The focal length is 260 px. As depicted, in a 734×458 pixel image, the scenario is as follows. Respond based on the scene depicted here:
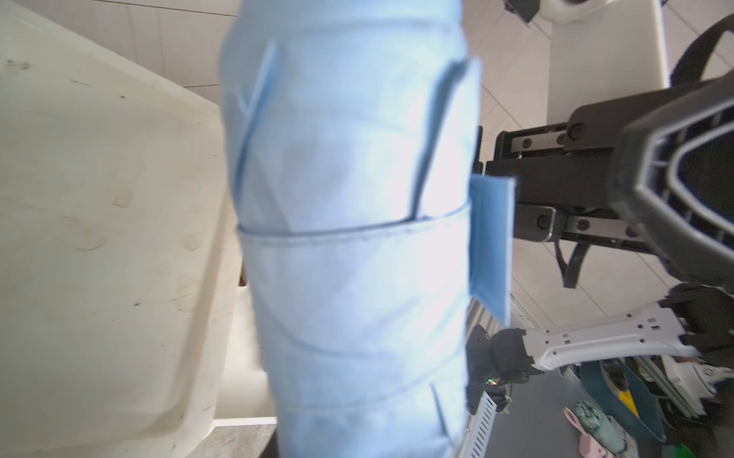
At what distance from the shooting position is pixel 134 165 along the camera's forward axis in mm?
203

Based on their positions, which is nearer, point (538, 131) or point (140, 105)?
point (538, 131)

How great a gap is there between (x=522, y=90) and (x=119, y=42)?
29.91 inches

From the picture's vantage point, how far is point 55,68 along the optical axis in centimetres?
20.7

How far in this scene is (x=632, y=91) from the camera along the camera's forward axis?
0.136m

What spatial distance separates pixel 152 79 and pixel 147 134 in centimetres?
5.3

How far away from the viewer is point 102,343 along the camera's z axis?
0.149 metres

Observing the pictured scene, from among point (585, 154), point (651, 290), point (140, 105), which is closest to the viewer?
point (585, 154)

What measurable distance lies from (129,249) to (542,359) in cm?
59.5

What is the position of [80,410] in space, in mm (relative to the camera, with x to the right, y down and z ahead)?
(-145, 84, 134)

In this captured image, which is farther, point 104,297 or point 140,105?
point 140,105

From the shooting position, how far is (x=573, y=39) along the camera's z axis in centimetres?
15.4

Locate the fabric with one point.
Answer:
(349, 238)

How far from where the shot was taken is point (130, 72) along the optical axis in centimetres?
22.4

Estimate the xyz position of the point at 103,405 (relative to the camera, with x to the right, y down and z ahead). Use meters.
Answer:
(-0.137, 0.084, 0.138)

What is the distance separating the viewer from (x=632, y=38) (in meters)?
0.133

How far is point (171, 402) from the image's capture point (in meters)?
0.150

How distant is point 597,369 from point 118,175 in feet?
3.523
